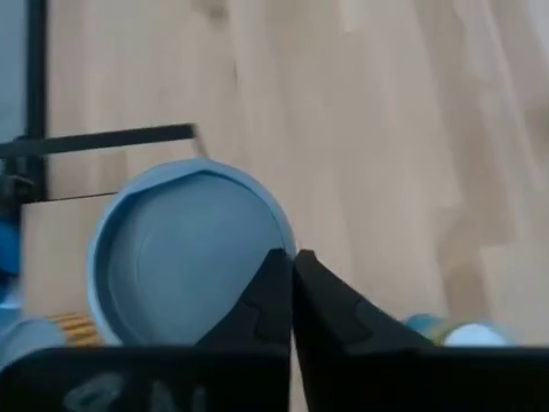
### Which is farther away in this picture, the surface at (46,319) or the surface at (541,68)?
That would be the surface at (541,68).

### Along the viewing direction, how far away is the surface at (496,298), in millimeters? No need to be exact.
It's roughly 409mm from the lens.

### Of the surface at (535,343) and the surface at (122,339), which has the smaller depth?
The nearer one is the surface at (122,339).

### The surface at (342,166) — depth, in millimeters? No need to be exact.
I'd estimate 432mm.

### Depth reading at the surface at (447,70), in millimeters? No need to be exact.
Maybe 463mm.

